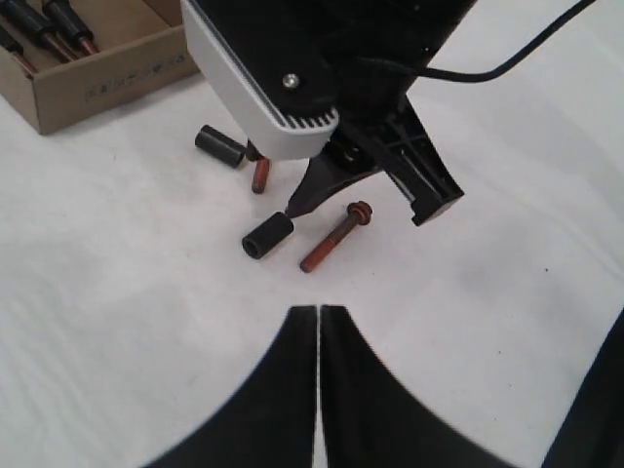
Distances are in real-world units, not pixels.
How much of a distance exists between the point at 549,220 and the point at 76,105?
1.298 ft

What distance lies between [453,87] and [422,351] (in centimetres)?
30.1

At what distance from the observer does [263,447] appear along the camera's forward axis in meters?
0.063

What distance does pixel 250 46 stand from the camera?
7.00 inches

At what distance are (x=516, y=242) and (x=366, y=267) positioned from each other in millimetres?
151

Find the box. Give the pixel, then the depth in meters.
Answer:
[108,82], 0.316 meters

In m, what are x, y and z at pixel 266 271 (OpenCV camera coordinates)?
(-0.030, 0.038, 0.313)

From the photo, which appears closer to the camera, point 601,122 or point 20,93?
point 20,93

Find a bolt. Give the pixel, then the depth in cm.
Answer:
(336, 237), 33.6 cm

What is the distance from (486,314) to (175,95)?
11.22 inches

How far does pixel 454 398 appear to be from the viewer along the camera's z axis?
1.017ft

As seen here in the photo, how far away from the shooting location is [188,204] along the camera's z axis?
12.60 inches

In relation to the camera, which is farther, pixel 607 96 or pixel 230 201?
pixel 607 96

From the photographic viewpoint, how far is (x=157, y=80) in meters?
0.354

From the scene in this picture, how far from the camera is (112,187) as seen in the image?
30.8 centimetres

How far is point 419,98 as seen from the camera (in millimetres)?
474

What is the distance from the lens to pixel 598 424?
1.104 ft

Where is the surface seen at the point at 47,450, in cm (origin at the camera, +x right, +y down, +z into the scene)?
(-12.2, 11.0, 22.3)

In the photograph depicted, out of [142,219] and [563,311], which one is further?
[563,311]
